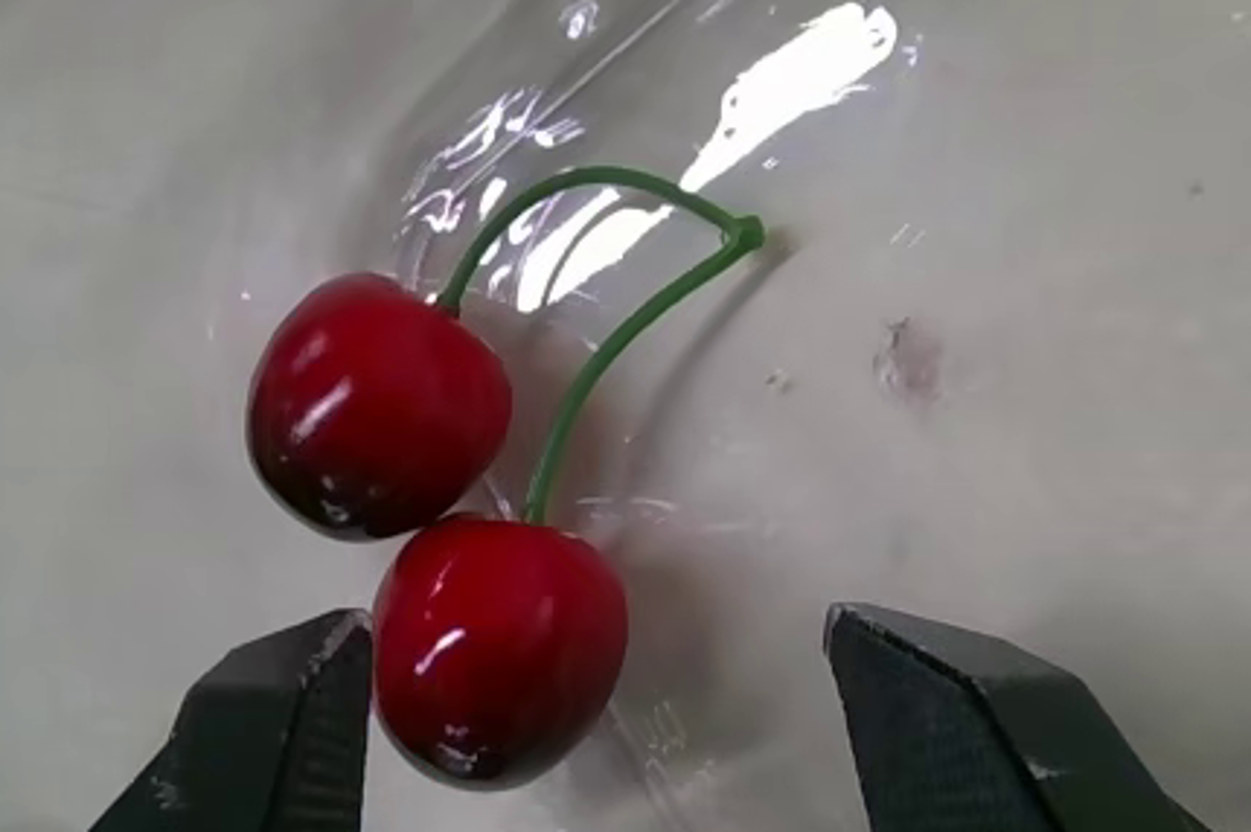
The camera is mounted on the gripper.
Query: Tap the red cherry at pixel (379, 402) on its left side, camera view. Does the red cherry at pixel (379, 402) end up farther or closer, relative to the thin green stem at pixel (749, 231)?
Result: Closer.
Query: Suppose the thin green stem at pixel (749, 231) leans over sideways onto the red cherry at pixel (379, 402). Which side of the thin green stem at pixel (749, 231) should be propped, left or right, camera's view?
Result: Left.
